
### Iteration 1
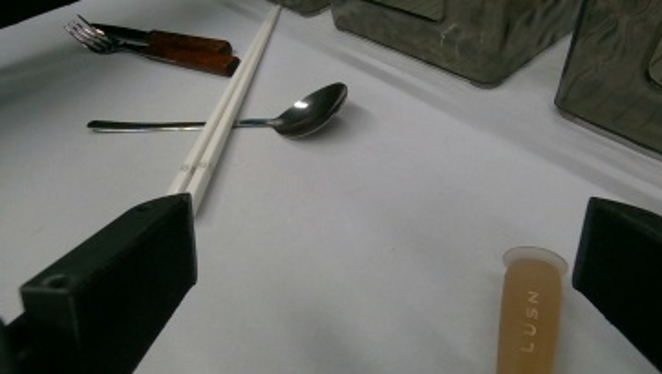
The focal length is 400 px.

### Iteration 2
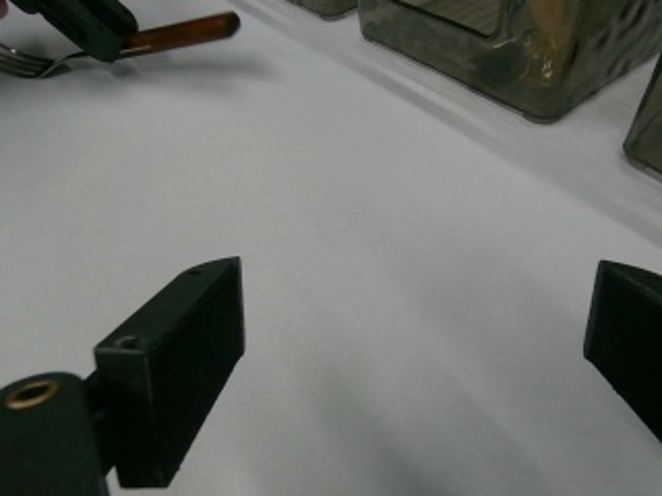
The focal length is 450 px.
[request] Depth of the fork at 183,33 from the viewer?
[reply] 264 mm
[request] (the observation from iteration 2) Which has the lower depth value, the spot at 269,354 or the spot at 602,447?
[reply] the spot at 602,447
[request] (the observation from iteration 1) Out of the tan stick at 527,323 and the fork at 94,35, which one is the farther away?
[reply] the fork
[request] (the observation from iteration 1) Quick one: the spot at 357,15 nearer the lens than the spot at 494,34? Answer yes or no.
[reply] no
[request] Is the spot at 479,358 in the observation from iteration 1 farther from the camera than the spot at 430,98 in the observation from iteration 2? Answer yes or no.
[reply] no
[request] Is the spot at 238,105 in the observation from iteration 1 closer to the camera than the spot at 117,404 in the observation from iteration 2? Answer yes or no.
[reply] no
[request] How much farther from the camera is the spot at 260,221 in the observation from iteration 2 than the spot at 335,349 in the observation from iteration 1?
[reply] 55 mm
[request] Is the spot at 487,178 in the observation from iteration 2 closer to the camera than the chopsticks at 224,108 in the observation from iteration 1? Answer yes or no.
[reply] yes
